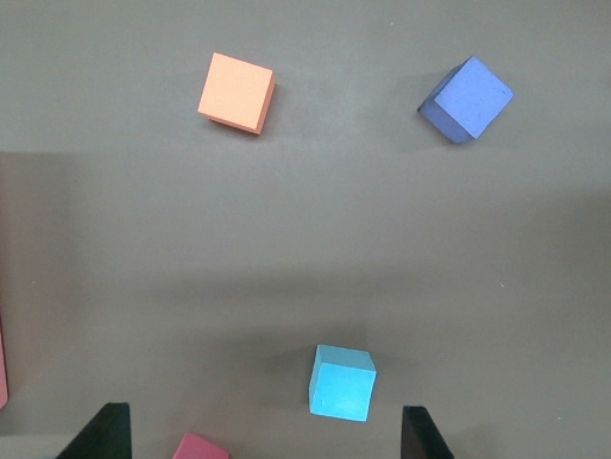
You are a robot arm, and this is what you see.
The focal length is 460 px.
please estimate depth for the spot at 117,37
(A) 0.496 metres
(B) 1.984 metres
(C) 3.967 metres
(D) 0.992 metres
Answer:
A
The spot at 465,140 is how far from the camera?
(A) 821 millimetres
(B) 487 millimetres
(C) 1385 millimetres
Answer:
B
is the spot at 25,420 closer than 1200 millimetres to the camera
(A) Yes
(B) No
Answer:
A
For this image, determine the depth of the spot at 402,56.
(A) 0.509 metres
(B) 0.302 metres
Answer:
A
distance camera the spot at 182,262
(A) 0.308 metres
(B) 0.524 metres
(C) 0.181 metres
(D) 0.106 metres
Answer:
B
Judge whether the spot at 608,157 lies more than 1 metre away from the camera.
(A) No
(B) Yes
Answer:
A
